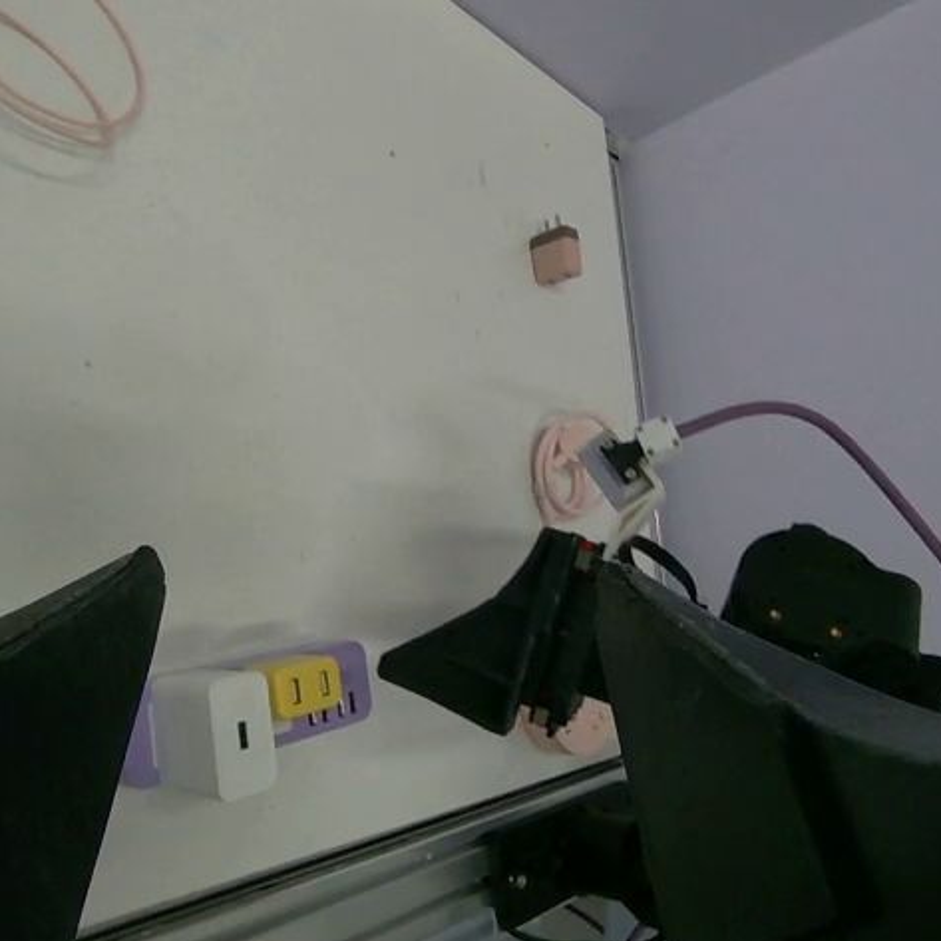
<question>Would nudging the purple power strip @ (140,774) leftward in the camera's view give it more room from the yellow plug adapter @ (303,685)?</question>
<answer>yes</answer>
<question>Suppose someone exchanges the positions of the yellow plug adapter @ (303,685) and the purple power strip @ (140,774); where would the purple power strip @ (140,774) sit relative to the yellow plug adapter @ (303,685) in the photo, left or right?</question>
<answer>right</answer>
